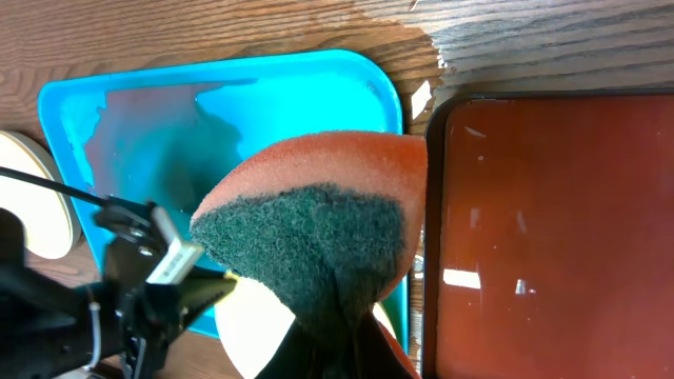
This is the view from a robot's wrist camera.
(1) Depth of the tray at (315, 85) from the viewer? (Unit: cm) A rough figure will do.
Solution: 26 centimeters
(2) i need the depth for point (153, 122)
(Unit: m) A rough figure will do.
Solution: 0.34 meters
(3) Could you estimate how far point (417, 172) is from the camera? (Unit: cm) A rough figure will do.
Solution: 8 centimeters
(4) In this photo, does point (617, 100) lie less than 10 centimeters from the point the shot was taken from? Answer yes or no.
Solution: no
